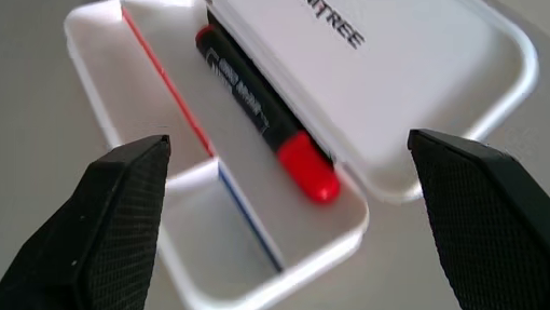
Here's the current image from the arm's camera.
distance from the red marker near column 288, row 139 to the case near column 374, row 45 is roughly 6.1 centimeters
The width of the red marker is 1.9 centimeters.
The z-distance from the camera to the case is 19.9 centimeters.
